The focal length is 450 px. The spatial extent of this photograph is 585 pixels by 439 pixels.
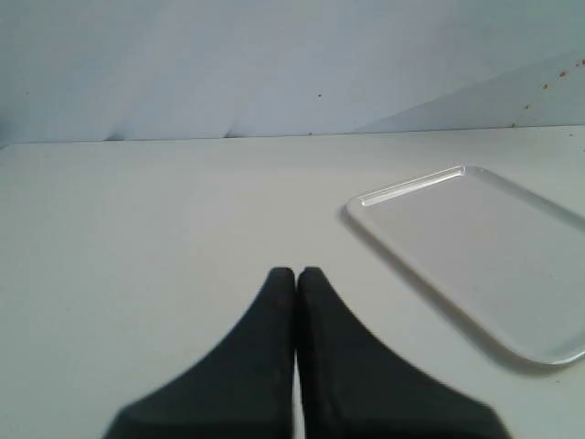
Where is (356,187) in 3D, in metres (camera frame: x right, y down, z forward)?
(0.079, -0.014, 0.547)

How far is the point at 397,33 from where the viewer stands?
1.930 ft

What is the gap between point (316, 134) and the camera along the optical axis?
68.5 cm

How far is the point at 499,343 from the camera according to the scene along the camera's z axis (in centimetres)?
33.6

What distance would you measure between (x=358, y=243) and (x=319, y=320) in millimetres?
365

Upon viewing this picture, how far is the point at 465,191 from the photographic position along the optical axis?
523mm

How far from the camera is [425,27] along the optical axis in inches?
22.97

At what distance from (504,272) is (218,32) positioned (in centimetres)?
44.1

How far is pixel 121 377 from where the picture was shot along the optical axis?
33.2cm

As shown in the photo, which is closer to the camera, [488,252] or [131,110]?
[488,252]

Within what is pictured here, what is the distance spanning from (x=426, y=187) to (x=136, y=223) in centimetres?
33.8

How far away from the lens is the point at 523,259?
41.4cm

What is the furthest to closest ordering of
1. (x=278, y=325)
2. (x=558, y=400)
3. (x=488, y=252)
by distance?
1. (x=488, y=252)
2. (x=558, y=400)
3. (x=278, y=325)

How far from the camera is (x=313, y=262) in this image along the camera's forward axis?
0.430 metres

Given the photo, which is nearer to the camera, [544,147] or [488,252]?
[488,252]

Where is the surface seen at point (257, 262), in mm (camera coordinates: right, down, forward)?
(-33, 61, 433)

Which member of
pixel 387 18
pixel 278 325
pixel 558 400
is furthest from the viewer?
pixel 387 18

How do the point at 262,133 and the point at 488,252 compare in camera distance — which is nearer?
the point at 488,252

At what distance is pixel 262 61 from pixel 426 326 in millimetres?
415

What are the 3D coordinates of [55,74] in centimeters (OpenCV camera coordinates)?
(-32.7, -17.3, 63.1)

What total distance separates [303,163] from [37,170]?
374mm

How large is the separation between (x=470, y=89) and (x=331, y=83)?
0.635ft

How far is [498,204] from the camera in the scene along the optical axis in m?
0.496
